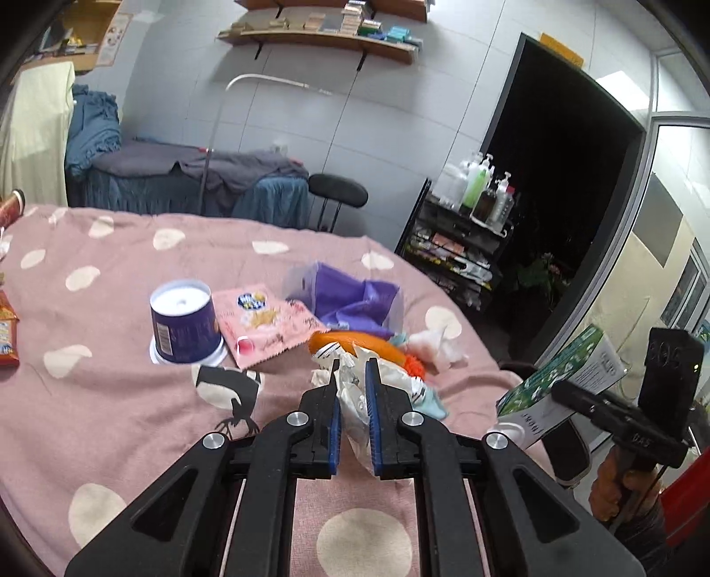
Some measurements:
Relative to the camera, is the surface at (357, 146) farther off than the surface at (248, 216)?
yes
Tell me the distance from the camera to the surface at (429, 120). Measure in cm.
112.8
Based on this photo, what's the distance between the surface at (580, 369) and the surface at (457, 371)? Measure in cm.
18.0
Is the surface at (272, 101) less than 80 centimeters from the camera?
no
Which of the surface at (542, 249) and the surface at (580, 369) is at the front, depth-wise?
surface at (580, 369)
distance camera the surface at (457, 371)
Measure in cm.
31.9
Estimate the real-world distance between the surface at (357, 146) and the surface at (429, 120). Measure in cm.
40.1
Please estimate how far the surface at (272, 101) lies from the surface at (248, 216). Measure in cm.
91.4
